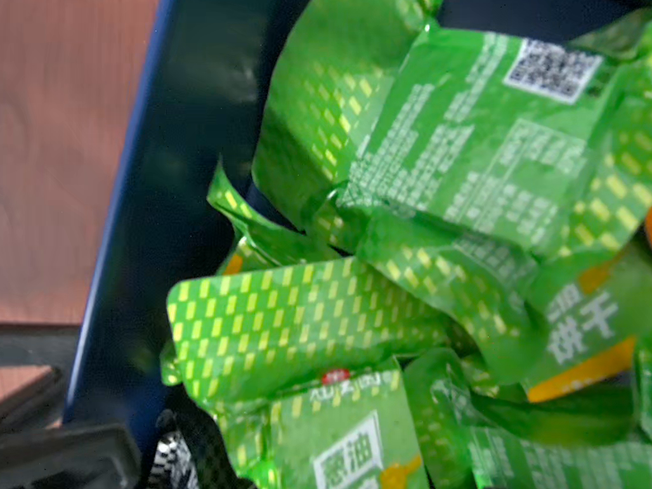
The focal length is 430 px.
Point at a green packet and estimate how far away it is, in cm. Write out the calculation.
Location: (477, 158)
Edge pixels: (299, 19), (640, 220)
Size in pixels = sqrt((640 - 299)^2 + (220 - 19)^2) = 396 px
Actual size ≈ 8.3 cm
Depth = focal length * actual size / size in pixels = 430 * 8.3 / 396 = 9.0 cm
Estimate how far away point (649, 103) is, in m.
0.074
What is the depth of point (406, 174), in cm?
9.0
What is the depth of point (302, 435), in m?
0.089
